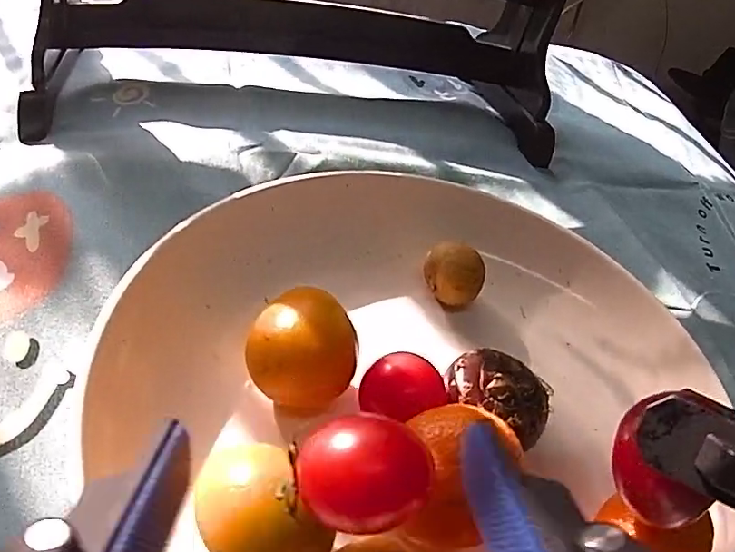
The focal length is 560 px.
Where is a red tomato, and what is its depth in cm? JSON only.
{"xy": [366, 473], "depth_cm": 12.2}
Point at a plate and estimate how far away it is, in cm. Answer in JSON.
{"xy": [597, 290], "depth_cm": 25.0}
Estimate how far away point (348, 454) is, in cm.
12.5
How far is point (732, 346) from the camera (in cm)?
26.5
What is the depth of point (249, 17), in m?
0.337
